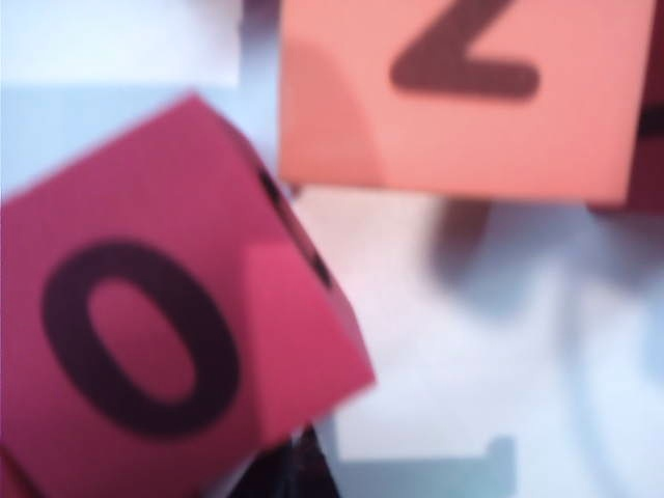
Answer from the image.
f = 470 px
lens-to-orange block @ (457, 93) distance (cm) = 6.5
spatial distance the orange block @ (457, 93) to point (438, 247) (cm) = 5.8
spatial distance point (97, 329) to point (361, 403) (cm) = 7.5
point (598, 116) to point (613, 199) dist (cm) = 1.2
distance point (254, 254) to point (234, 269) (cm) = 0.3
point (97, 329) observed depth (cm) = 6.6
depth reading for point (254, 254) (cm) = 6.6
